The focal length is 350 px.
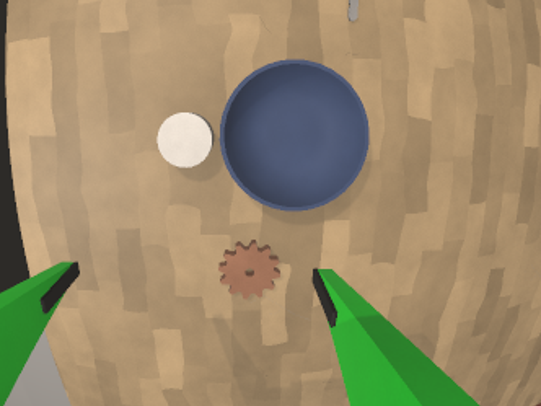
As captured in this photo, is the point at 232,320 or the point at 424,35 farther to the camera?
the point at 232,320

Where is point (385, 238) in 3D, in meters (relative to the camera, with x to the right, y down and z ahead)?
(0.098, 0.031, 0.285)

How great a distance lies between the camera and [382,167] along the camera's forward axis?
268mm

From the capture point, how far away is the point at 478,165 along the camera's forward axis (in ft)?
0.908

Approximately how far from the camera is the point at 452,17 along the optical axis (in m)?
0.241

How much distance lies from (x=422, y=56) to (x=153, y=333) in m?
0.333

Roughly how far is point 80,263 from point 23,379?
1.880 metres

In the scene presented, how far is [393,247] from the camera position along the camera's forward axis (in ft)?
0.944

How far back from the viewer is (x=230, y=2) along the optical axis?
22.5 centimetres

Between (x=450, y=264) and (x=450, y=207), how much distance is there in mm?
57

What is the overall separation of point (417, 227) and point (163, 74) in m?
0.242

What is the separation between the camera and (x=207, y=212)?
0.265 m

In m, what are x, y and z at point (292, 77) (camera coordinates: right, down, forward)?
(0.017, -0.087, 0.230)

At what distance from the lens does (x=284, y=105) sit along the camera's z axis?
0.245m

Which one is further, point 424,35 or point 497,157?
point 497,157

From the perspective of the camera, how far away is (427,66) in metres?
0.250
